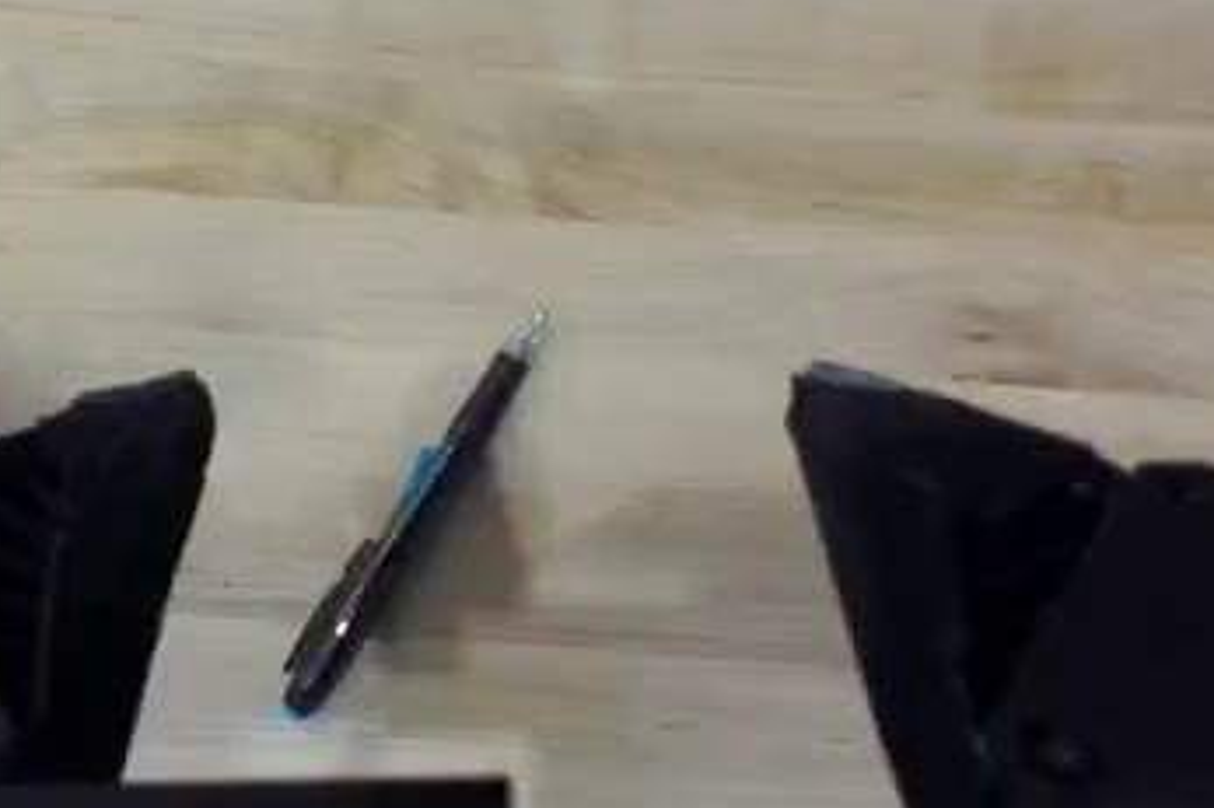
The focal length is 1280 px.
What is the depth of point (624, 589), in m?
0.40
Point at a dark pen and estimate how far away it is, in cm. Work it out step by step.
Position in the image: (414, 512)
Opposite edges: (286, 713), (528, 320)
Apparent size = sqrt((528 - 286)^2 + (713 - 320)^2) = 462 px
Real size: about 14.1 cm
Depth = focal length * real size / apparent size = 1280 * 14.1 / 462 = 39.1 cm
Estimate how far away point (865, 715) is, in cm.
38.5
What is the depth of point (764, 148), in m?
0.42
